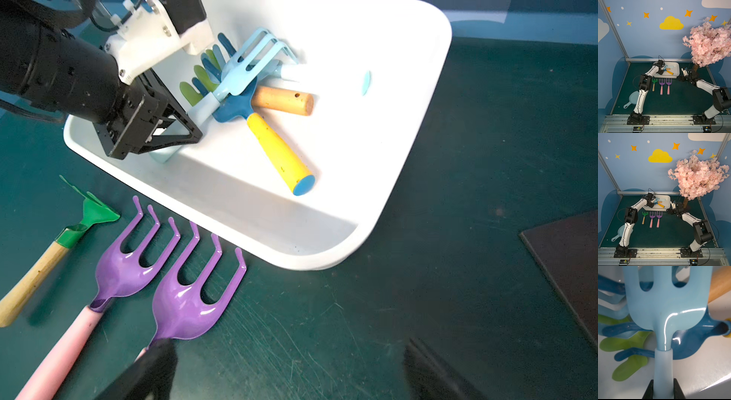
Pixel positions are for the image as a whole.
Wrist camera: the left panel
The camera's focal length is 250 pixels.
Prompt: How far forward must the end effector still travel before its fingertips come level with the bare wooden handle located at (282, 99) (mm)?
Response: Moving straight along its axis, the tool tip reaches the level of the bare wooden handle located at (282, 99) after 257 millimetres.

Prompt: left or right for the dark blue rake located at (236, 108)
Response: To bring the tool in line with the dark blue rake located at (236, 108), nudge it left.

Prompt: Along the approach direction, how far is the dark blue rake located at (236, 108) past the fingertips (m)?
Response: Along the tool axis, the dark blue rake located at (236, 108) sits beyond the tool tip by 0.261 metres.

